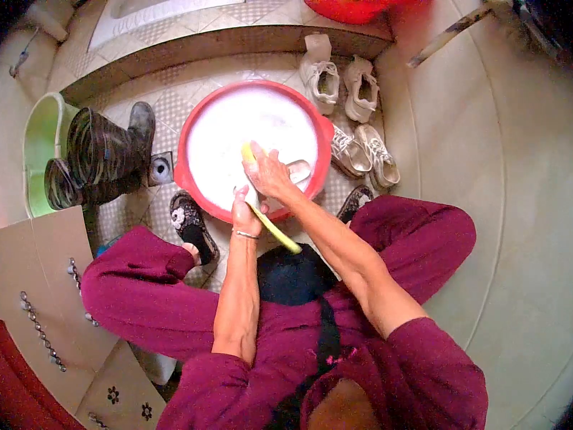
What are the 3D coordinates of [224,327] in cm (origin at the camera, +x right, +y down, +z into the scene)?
(-10.2, 18.2, 31.5)

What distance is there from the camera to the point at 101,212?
62.2cm

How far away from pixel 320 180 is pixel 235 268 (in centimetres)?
33.3

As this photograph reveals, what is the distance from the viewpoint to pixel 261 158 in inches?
17.01

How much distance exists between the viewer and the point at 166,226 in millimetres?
673

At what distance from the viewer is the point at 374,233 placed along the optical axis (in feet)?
1.665

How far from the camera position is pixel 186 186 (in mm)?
537

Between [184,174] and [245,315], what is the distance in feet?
1.303

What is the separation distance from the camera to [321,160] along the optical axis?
1.909 ft

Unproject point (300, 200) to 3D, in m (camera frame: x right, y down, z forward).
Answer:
(0.025, -0.026, 0.385)

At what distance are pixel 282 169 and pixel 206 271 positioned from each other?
1.609 feet

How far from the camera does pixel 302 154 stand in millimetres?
603

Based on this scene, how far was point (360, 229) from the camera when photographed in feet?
1.827

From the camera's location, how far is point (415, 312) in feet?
0.722

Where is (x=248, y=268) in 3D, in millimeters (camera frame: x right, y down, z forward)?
(-70, 98, 389)
